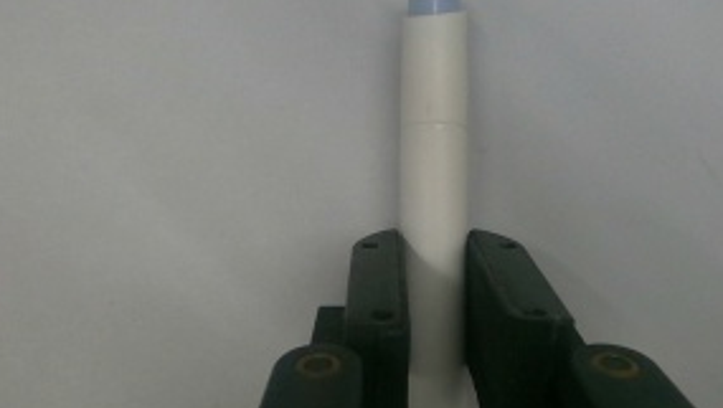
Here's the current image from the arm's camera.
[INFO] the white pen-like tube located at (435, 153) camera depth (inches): 3.5
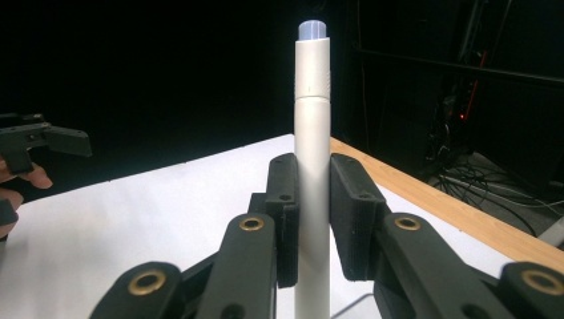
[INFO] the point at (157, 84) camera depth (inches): 27.3
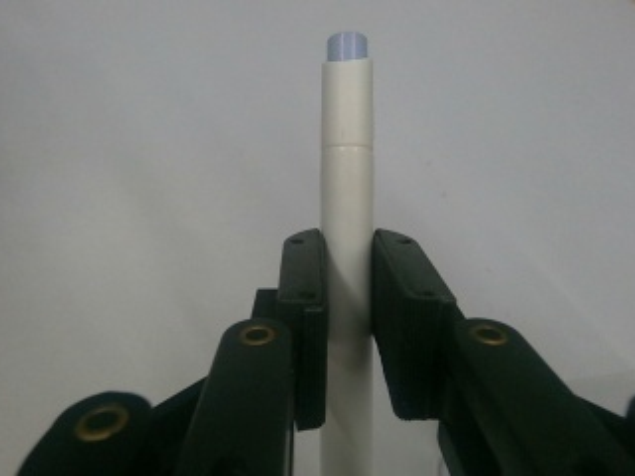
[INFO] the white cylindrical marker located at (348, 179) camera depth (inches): 3.4
